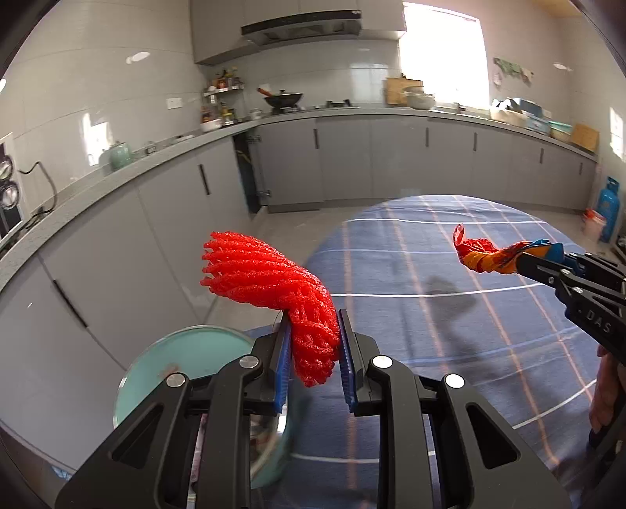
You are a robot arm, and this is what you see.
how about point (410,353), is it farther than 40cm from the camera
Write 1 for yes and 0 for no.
0

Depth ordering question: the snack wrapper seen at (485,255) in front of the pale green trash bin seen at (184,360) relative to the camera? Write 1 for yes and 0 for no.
1

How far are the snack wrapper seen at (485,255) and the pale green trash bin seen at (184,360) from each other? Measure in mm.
roughly 394mm

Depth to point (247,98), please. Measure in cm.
About 185.7cm.

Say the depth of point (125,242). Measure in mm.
Maybe 545mm.

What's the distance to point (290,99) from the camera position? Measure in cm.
It's roughly 158.3cm from the lens.

